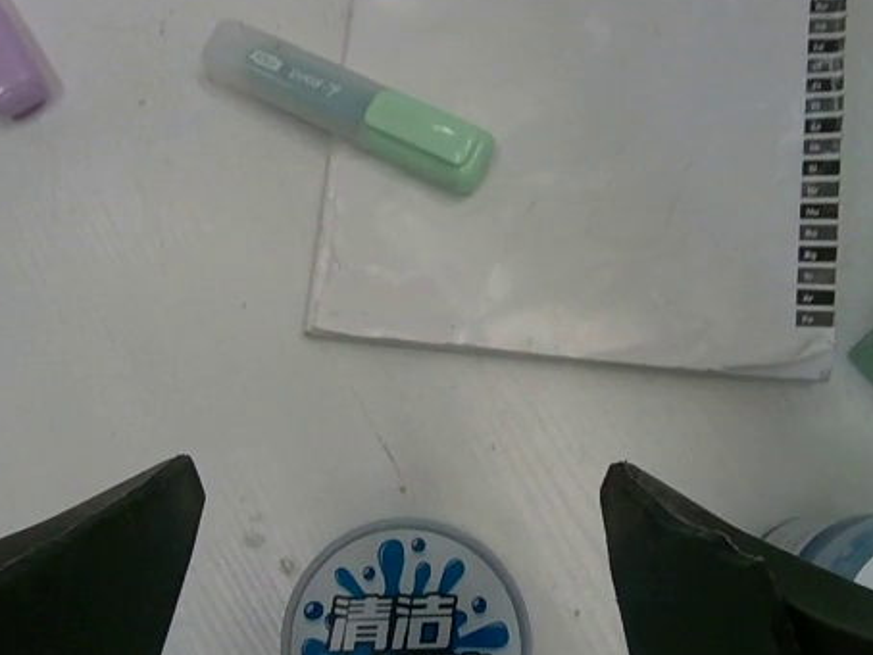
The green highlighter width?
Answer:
22 mm
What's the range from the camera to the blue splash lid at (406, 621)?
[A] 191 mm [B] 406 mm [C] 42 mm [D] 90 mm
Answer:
[A] 191 mm
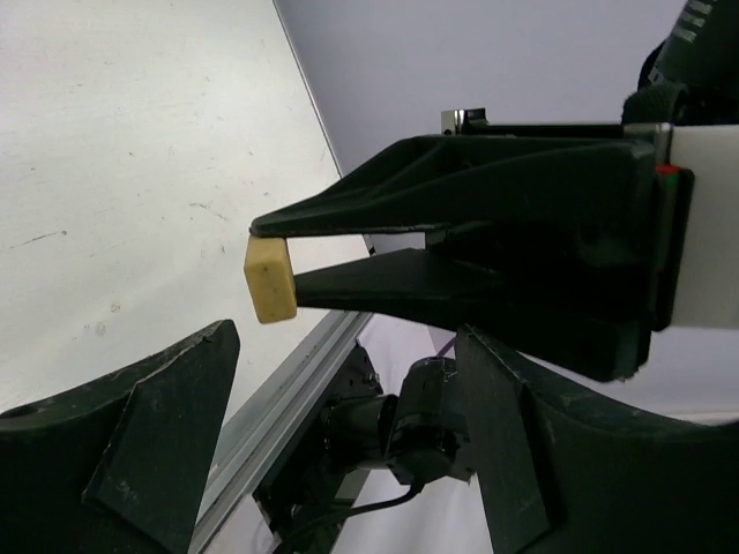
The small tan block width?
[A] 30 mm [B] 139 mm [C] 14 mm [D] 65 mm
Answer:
[C] 14 mm
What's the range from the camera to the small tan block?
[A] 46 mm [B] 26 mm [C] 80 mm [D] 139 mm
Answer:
[D] 139 mm
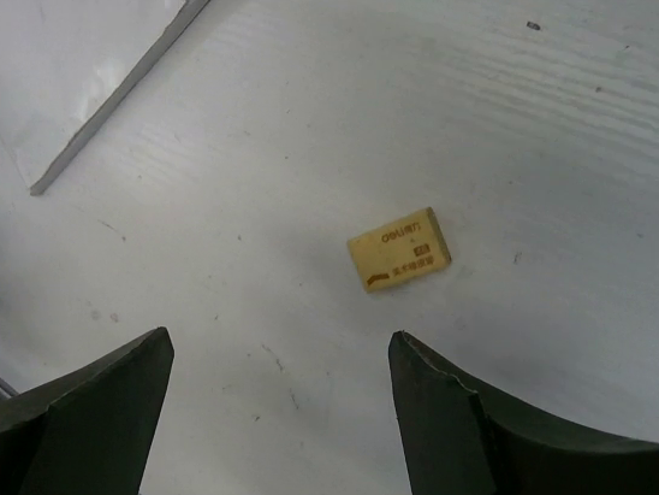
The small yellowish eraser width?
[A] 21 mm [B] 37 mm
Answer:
[A] 21 mm
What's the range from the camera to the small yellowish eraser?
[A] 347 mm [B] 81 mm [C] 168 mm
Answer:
[C] 168 mm
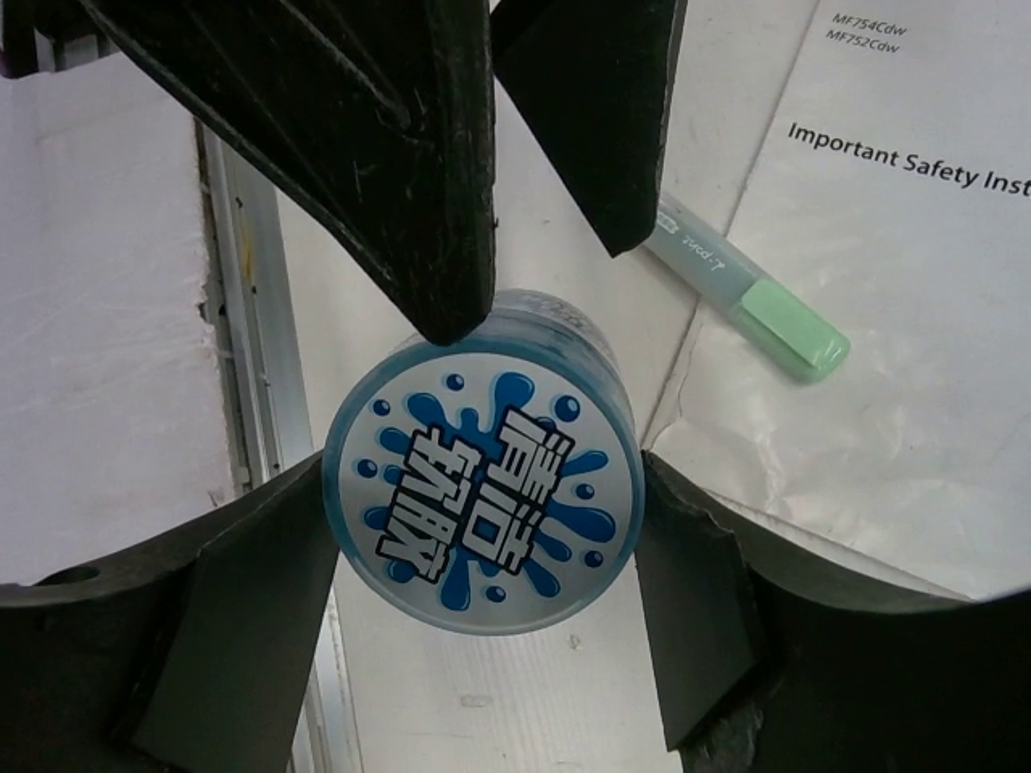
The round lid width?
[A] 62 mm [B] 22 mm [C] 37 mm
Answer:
[A] 62 mm
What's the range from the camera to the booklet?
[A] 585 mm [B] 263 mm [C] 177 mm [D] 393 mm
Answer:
[B] 263 mm
